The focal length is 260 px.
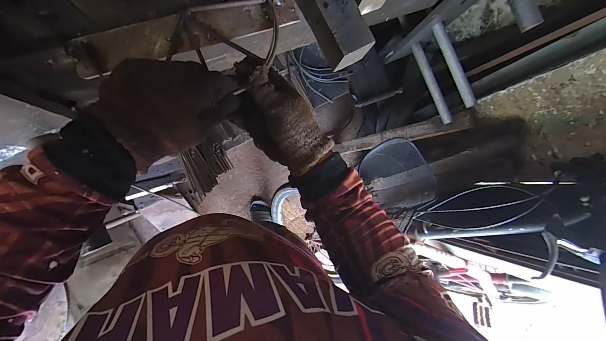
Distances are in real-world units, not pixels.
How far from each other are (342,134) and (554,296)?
1.101 meters

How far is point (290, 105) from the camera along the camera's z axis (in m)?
0.311

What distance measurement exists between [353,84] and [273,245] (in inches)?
31.31

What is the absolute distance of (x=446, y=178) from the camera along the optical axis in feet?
2.952

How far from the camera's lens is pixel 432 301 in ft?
0.857

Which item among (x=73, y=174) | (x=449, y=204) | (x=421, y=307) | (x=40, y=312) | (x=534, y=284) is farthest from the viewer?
(x=534, y=284)

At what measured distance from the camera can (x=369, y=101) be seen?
974 millimetres

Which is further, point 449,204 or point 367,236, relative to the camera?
point 449,204

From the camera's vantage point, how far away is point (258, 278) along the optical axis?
248 millimetres

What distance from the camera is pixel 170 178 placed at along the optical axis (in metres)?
0.982

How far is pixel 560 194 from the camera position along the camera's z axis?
1.779 feet

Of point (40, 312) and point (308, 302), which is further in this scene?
point (40, 312)

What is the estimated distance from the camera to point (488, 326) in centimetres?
101.5

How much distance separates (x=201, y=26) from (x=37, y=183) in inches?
9.64

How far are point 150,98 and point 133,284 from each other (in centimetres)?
18.2

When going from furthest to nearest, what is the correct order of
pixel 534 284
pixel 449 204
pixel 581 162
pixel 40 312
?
pixel 534 284 > pixel 449 204 > pixel 581 162 > pixel 40 312

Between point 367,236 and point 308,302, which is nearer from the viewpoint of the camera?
point 308,302

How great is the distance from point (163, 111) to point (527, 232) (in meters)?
0.710

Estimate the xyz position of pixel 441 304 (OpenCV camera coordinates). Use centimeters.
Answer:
(13.8, 13.3, 26.3)

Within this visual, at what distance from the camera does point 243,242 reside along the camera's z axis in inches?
12.07

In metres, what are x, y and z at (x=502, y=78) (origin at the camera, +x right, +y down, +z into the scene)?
(0.606, -0.280, 0.801)

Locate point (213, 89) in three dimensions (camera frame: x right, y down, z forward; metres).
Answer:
(-0.090, -0.081, 0.266)

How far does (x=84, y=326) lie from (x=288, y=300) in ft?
0.554
